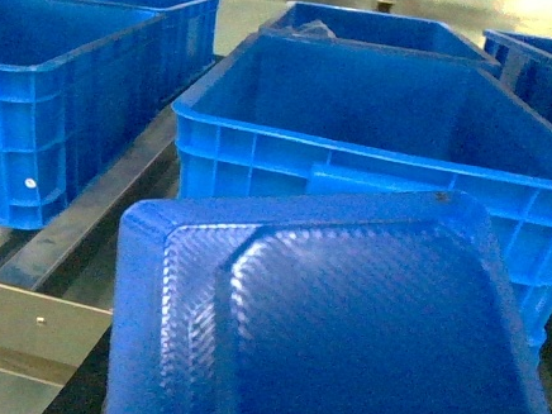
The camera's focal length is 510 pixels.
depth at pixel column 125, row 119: 66.4cm
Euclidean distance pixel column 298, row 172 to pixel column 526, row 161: 26.2cm
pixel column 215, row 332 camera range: 6.7cm
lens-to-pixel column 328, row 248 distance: 7.2cm
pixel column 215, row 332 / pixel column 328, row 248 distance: 1.9cm
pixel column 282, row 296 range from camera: 6.9cm
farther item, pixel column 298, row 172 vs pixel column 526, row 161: pixel column 526, row 161
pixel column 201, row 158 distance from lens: 37.6cm
